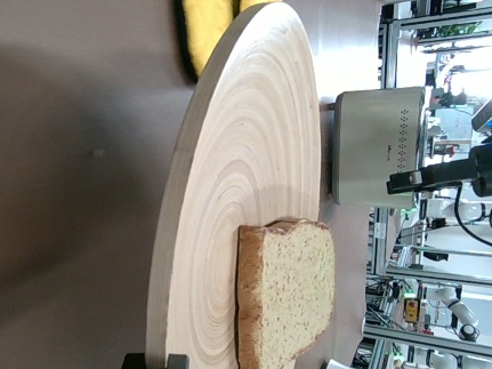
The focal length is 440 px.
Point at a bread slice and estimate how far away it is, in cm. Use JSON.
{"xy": [284, 256], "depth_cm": 29.6}
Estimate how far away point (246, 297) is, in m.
0.274
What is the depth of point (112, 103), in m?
0.328
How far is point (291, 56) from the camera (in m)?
0.272
